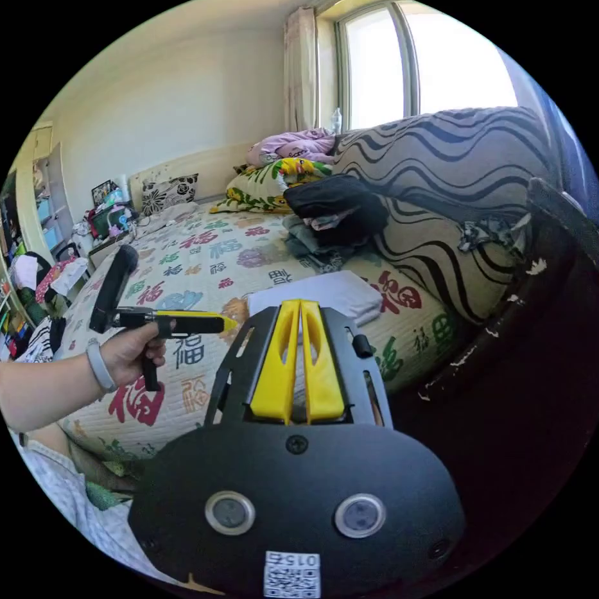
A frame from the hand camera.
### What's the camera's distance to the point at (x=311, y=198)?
approximately 57.4 centimeters

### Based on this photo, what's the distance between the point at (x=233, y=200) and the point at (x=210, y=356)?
approximately 140.9 centimeters

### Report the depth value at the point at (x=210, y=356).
approximately 36.0 centimeters

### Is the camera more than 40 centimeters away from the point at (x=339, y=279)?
yes

